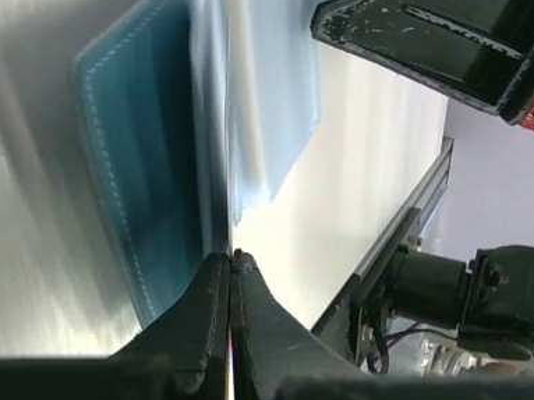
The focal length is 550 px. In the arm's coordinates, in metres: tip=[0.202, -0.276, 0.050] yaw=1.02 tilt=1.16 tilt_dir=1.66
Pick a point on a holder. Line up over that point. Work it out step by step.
Holder: at (141, 154)
Spot straight below the gripper: (167, 251)
Gap right in the picture ≈ -0.009 m
Gap up in the picture ≈ 0.031 m
Picture right, in the arm's axes = (cos(yaw), sin(yaw)) = (cos(1.02), sin(1.02)) = (0.523, 0.852)
Picture up, in the arm's axes = (-sin(yaw), cos(yaw)) = (-0.852, 0.523)
Move = gap right · picture right + gap up · picture up = -0.009 · (0.523, 0.852) + 0.031 · (-0.852, 0.523) = (-0.031, 0.009) m
Target = tip + move = (0.202, -0.276) + (-0.031, 0.009) = (0.171, -0.267) m
Distance to move = √((-0.031)² + 0.009²) = 0.032 m
Lined up before the move (within 0.02 m)? 0.032 ≥ 0.02, so no
